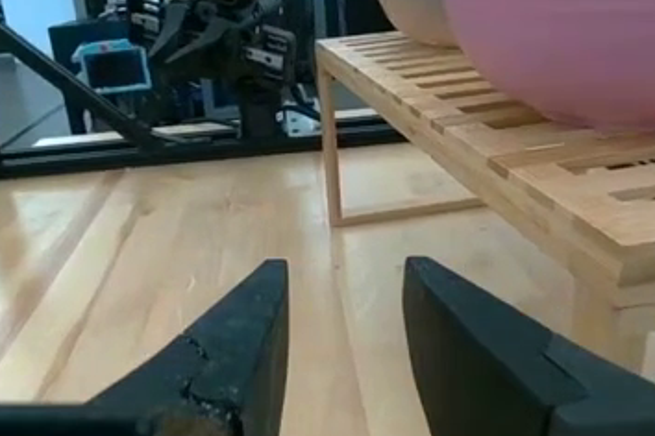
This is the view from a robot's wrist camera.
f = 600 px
The straight-line distance between the gripper tips and the pink bowl at pixel <654, 12> is 0.155 metres.
